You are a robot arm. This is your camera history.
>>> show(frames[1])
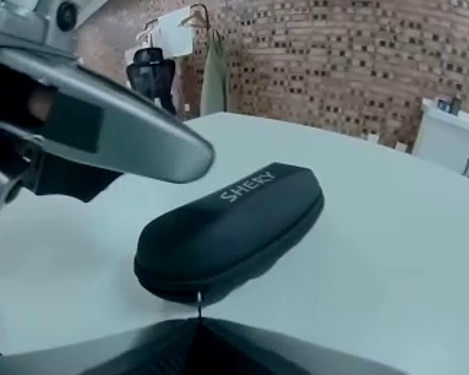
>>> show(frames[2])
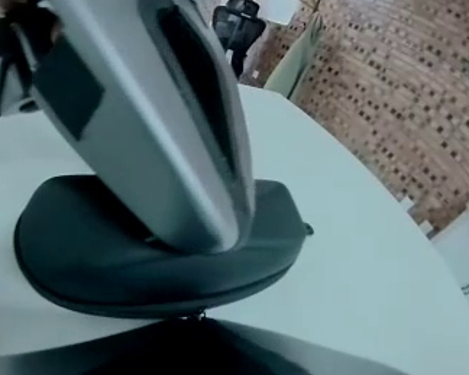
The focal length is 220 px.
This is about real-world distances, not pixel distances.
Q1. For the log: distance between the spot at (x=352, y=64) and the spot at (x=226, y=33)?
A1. My estimate is 113 cm.

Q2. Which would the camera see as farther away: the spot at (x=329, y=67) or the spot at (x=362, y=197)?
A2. The spot at (x=329, y=67) is the farther one.

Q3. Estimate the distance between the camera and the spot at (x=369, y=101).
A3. The camera is 172 cm from the spot at (x=369, y=101).

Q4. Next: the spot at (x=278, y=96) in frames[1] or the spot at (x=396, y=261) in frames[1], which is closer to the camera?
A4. It's the spot at (x=396, y=261) in frames[1].

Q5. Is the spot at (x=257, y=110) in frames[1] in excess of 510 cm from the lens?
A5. Nope.

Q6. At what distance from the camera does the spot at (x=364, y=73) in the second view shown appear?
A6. I'd say 171 cm.

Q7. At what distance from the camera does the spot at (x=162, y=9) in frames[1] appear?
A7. About 231 cm from the camera.

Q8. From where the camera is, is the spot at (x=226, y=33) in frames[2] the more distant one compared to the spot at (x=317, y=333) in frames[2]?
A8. Yep.

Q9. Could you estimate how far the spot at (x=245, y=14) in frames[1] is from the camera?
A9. The camera is 189 cm from the spot at (x=245, y=14) in frames[1].

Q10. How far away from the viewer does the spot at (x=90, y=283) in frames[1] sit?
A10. Somewhere near 15 cm.

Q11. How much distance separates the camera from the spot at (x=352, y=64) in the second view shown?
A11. 178 cm from the camera.

